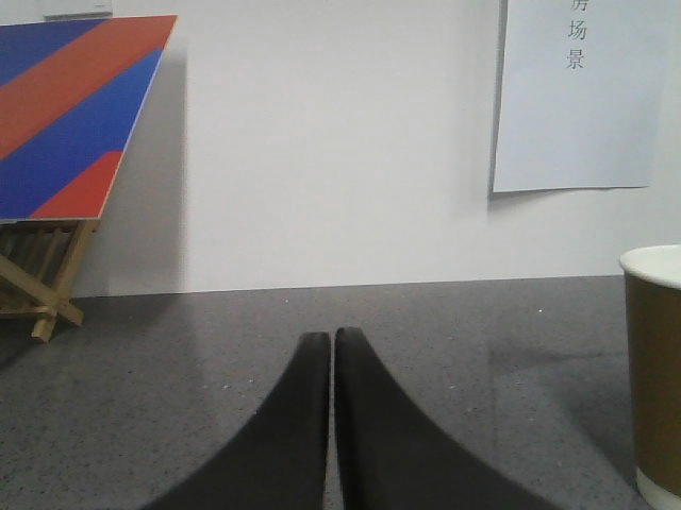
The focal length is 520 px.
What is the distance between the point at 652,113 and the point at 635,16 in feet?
0.386

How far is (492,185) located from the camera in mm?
680

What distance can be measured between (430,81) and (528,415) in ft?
1.425

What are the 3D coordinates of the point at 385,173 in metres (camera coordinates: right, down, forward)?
(0.075, -0.075, 0.686)

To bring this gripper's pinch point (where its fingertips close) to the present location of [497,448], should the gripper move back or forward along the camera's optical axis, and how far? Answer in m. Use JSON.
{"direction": "forward", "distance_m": 0.208}

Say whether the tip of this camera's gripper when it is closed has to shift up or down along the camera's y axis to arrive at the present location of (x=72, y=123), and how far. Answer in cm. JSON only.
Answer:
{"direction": "up", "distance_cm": 12.9}

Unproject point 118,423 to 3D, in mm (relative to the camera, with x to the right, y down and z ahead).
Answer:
(-154, 142, 391)

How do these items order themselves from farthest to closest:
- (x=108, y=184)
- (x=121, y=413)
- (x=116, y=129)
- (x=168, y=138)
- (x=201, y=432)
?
(x=168, y=138), (x=116, y=129), (x=108, y=184), (x=121, y=413), (x=201, y=432)

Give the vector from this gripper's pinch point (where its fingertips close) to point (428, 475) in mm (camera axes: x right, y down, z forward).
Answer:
(12, 0, -55)

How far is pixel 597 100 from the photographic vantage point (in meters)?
0.650

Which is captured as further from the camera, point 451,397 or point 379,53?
point 379,53

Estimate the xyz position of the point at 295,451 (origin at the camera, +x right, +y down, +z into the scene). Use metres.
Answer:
(-0.004, 0.030, 0.072)

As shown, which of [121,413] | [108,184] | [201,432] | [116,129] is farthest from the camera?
[116,129]

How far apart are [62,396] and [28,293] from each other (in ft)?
0.431

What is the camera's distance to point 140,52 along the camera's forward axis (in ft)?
1.767

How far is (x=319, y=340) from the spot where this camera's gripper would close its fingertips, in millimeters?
12

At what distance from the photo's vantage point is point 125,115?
49.1cm

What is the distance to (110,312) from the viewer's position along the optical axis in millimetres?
642

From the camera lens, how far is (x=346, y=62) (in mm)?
661

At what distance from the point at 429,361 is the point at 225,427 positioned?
0.183 metres

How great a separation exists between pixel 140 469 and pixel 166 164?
0.435m

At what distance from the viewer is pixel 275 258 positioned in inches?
27.96

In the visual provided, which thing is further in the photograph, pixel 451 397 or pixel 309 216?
pixel 309 216

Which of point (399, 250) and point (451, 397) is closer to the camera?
point (451, 397)

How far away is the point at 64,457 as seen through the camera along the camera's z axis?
35.2 cm

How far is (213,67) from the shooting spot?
664mm

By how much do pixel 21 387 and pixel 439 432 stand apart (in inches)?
19.09
